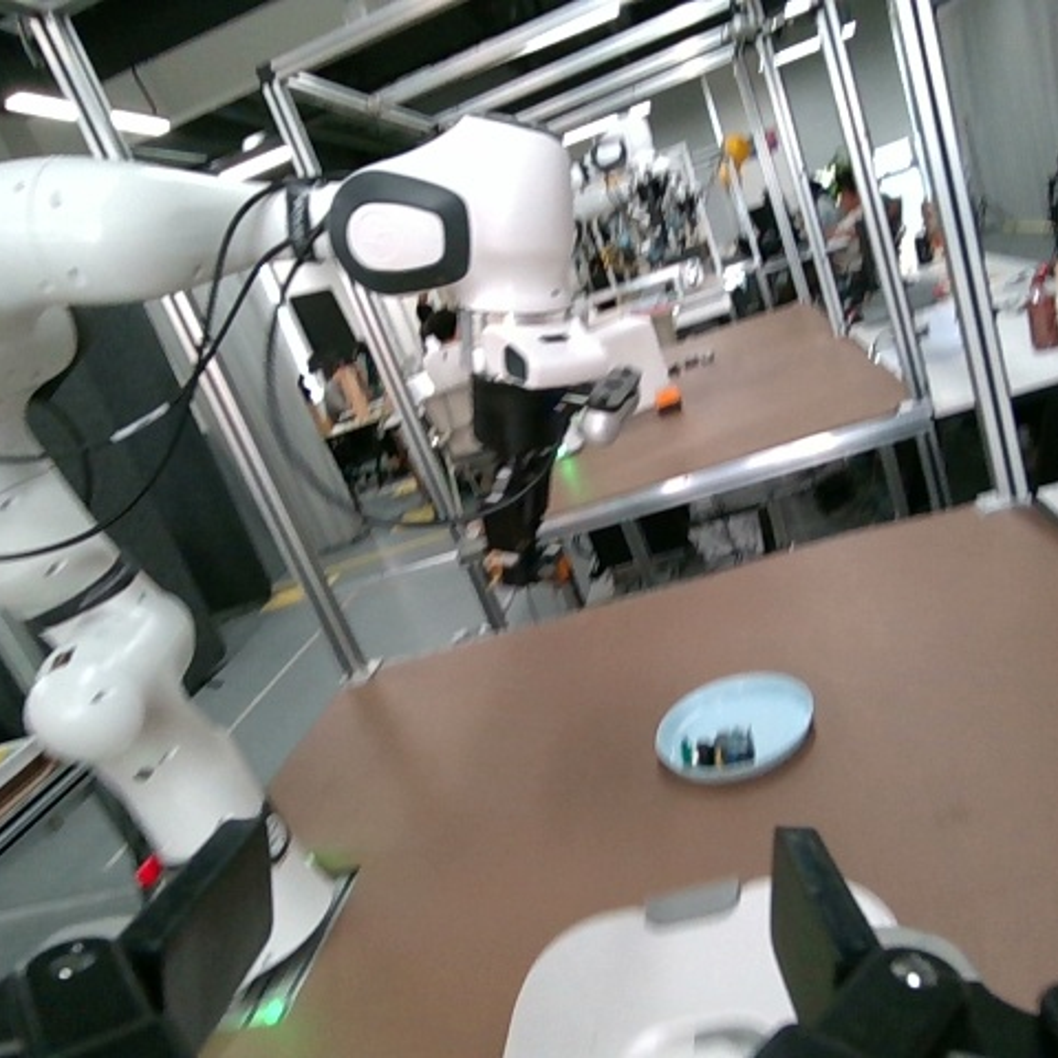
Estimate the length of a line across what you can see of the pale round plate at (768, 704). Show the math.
True size ≈ 18.7 cm
Edge pixels: (657, 754), (812, 702)
Size in pixels = √((812 - 657)² + (754 - 702)²) = 163 px
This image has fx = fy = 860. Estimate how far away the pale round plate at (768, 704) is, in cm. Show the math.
Distance from the camera = focal length · true size / size in pixels = 860 · 18.7 / 163 = 98.7 cm
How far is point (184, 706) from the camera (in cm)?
84.3
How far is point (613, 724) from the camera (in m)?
1.110
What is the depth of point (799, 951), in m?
0.128
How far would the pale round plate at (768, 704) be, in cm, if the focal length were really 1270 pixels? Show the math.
Distance from the camera = focal length · true size / size in pixels = 1270 · 18.7 / 163 = 145.7 cm
